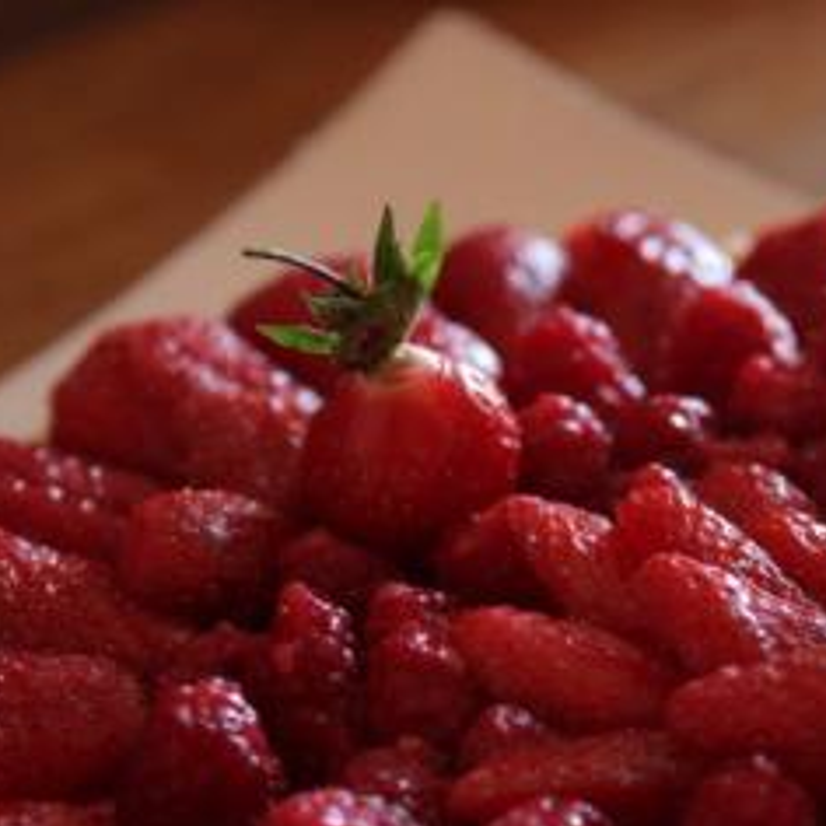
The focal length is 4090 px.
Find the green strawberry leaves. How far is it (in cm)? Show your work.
Position in the image: (365, 299)
Endpoints: (278, 344), (446, 243)
Size in the image = sqrt((446 - 278)^2 + (344 - 243)^2) = 196 px
Real size: about 2.7 cm
Distance from the camera = focal length * real size / size in the image = 4090 * 2.7 / 196 = 56.3 cm
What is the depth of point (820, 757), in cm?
53.1
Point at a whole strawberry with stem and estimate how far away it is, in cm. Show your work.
Position in the image: (393, 404)
Endpoints: (379, 222), (425, 547)
Size in the image = sqrt((425 - 379)^2 + (547 - 222)^2) = 328 px
Real size: about 4.6 cm
Distance from the camera = focal length * real size / size in the image = 4090 * 4.6 / 328 = 57.4 cm
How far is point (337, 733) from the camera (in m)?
0.55
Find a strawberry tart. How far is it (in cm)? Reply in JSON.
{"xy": [663, 810], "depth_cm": 53.3}
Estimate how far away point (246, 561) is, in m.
0.58
